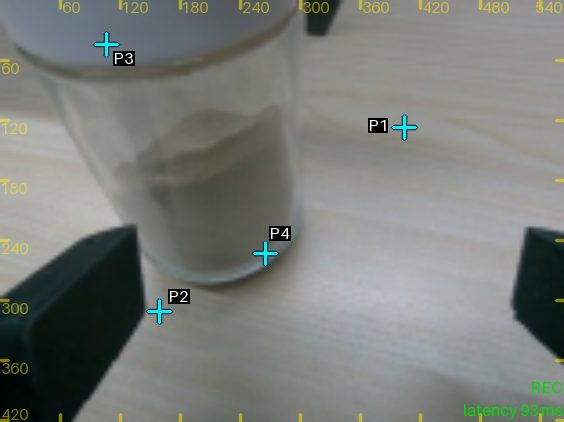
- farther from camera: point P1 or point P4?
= point P1
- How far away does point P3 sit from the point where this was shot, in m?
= 0.074
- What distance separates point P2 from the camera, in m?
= 0.146
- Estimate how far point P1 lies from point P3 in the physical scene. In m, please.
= 0.162
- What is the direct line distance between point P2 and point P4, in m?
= 0.046
